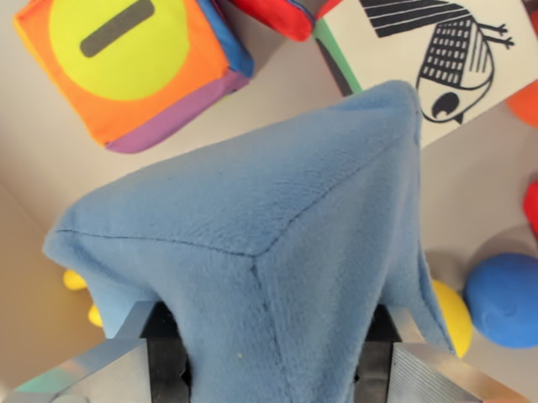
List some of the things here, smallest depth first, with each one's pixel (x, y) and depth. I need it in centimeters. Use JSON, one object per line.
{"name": "colorful fabric cube", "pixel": [138, 72], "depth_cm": 19.9}
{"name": "red object", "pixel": [288, 18], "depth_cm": 20.2}
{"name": "blue ball", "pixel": [501, 292], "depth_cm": 26.5}
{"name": "yellow plastic toy", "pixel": [72, 280], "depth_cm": 27.1}
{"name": "yellow ball", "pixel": [72, 280], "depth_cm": 27.1}
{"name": "yellow ball", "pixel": [456, 316], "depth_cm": 27.1}

